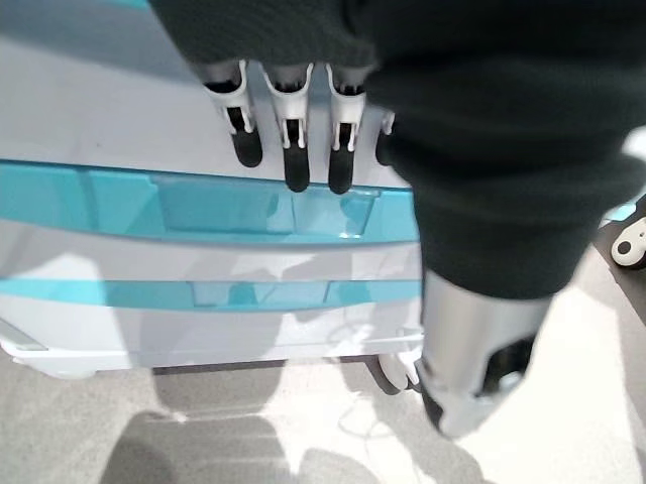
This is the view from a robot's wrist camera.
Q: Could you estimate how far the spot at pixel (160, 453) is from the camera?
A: 45.2cm
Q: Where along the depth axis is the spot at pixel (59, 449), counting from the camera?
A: 43.5cm
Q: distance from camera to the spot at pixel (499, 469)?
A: 51.6cm
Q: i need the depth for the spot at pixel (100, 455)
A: 43.9cm
